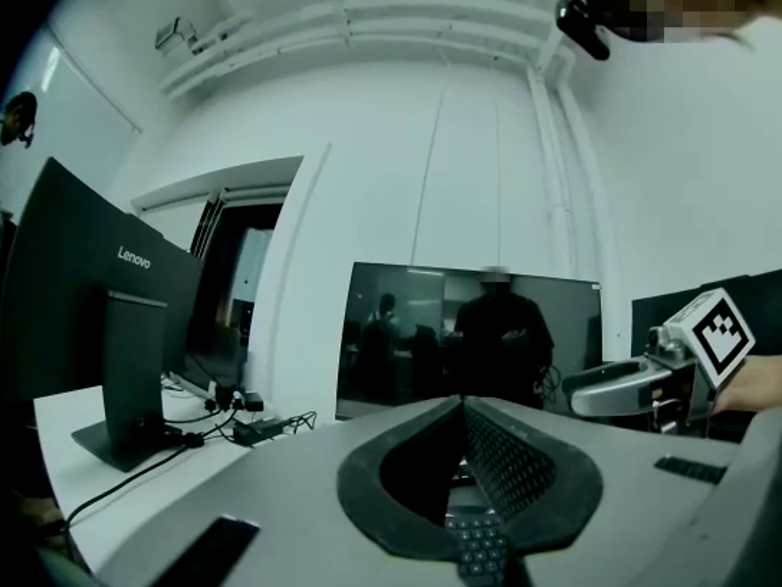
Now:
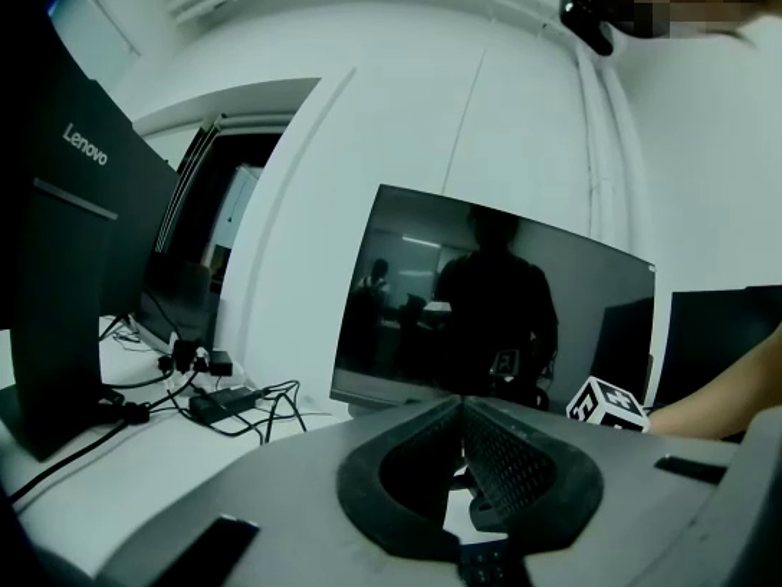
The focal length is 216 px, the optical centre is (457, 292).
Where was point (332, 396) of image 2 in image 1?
[338, 418]
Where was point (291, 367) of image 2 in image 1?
[309, 402]
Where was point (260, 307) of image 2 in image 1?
[281, 354]
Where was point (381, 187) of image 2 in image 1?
[355, 264]
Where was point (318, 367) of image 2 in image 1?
[326, 397]
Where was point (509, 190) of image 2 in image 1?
[471, 233]
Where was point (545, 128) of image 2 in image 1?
[502, 166]
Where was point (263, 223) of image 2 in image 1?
[276, 288]
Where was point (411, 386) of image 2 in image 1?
[390, 405]
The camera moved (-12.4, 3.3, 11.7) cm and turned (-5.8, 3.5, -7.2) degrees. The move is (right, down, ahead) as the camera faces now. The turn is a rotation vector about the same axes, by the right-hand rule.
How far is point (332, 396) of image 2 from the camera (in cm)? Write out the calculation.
In image 1: (338, 418)
Lens distortion: too large to triangulate
Depth ~ 29.6 cm
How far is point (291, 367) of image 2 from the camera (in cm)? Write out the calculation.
In image 1: (309, 402)
Lens distortion: too large to triangulate
Depth ~ 46.5 cm
